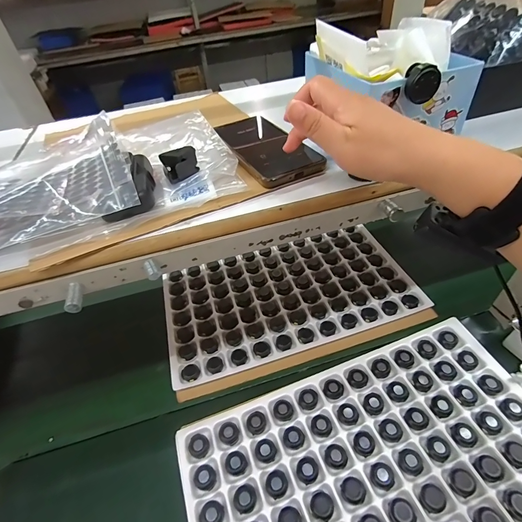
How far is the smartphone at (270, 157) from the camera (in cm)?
37.5
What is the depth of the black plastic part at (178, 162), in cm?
34.8
